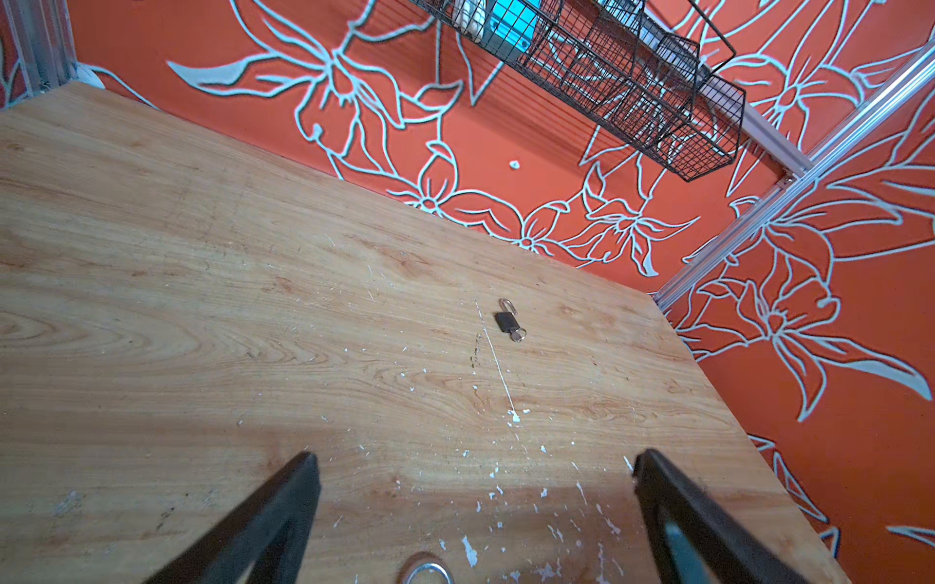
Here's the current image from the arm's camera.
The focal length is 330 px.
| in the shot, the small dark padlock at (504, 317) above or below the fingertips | Above |
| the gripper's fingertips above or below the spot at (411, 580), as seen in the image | Above |
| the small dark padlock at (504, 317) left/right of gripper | Right |
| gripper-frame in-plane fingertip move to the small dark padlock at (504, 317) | Right by 5.0 centimeters, down by 17.9 centimeters |
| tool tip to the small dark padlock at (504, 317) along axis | 35.5 centimeters |
